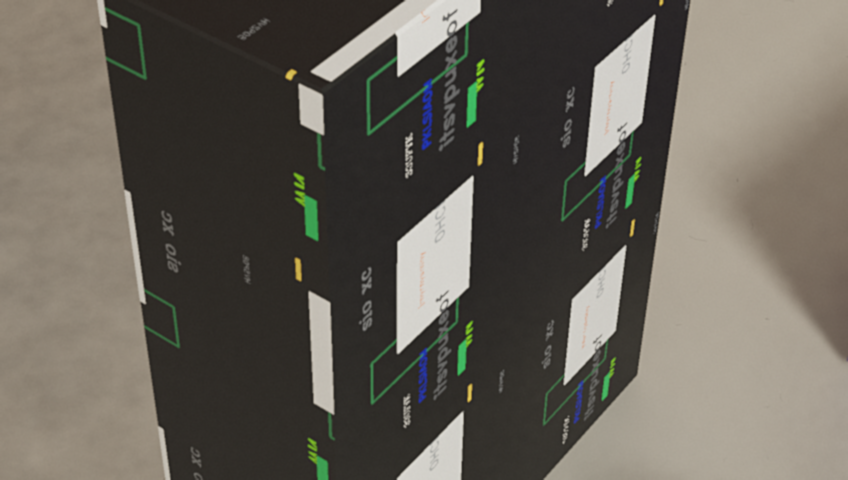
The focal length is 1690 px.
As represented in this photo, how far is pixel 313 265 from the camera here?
1.248 ft

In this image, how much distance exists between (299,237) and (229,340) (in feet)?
0.18

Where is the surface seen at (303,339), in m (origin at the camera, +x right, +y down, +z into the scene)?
(-0.028, 0.023, 0.400)

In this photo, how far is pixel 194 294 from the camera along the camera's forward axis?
1.376 ft

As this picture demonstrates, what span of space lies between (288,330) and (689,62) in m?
0.37

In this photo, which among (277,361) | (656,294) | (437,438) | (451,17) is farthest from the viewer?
(656,294)

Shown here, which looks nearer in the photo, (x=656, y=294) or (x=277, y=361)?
(x=277, y=361)

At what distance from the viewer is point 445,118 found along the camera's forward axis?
0.39 meters

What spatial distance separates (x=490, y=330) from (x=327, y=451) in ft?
0.23

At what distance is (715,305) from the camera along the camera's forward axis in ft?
2.04

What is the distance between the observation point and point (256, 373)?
42.2 centimetres

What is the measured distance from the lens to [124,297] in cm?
187.8

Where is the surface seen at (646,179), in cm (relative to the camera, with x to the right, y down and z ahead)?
(6.8, -1.9, 51.9)

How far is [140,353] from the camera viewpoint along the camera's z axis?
5.956ft

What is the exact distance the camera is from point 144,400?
1.77 m

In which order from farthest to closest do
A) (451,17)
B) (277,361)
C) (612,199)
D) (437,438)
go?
(612,199), (437,438), (277,361), (451,17)

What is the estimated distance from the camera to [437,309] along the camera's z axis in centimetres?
43.4

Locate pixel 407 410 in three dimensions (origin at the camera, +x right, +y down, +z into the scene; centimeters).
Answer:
(-0.4, 4.5, 44.5)

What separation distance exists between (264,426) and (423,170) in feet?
0.28

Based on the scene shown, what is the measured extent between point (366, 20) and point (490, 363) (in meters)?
0.14

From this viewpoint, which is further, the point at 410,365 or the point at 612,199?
the point at 612,199

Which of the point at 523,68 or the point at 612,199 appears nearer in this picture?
the point at 523,68

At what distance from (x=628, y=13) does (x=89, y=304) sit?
4.866 feet
